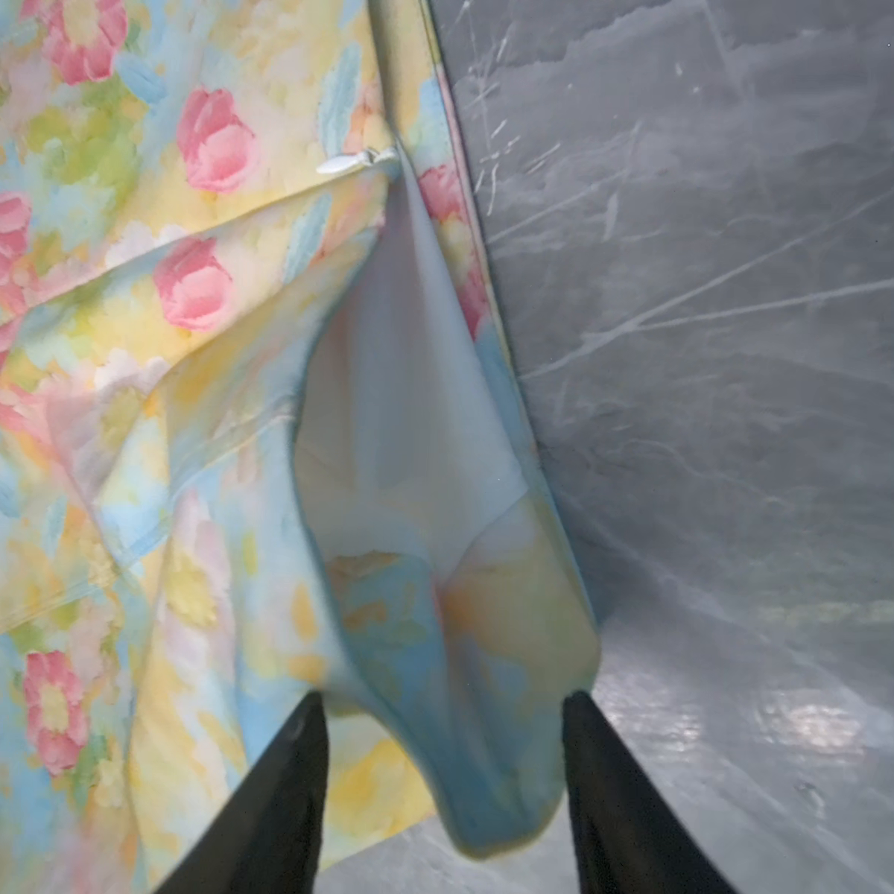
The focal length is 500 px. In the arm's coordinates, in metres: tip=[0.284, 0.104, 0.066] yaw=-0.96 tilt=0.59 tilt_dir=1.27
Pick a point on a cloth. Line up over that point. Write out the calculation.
Cloth: pixel (62, 442)
Going straight down, the gripper lands at: (510, 617)
Error right in the picture ≈ -0.179 m
Error up in the picture ≈ 0.046 m
Picture right, in the arm's axes = (cos(yaw), sin(yaw)) = (cos(-0.96), sin(-0.96)) = (0.574, -0.819)
Picture up, in the arm's axes = (-sin(yaw), cos(yaw)) = (0.819, 0.574)
Move = error right × picture right + error up × picture up = -0.179 × (0.574, -0.819) + 0.046 × (0.819, 0.574) = (-0.065, 0.173) m
Goal = tip + move = (0.284, 0.104) + (-0.065, 0.173) = (0.219, 0.277) m
Length of the move = √((-0.065)² + 0.173²) = 0.185 m
Lined up already (within 0.02 m)? 0.185 ≥ 0.02, so no
